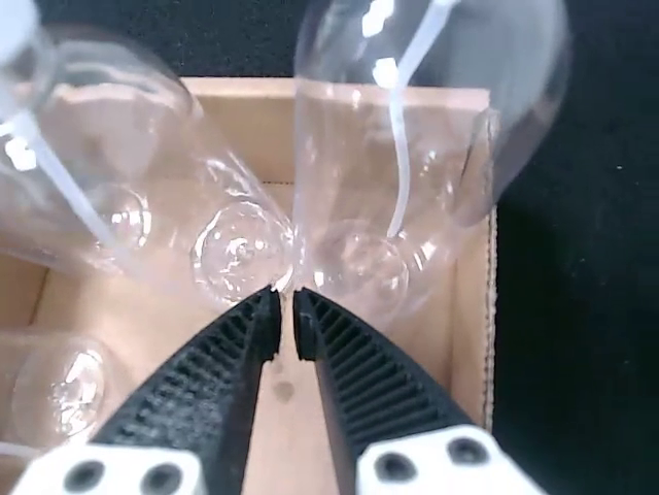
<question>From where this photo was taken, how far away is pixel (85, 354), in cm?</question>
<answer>16.8 cm</answer>
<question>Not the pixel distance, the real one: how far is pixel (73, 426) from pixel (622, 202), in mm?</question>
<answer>194 mm</answer>
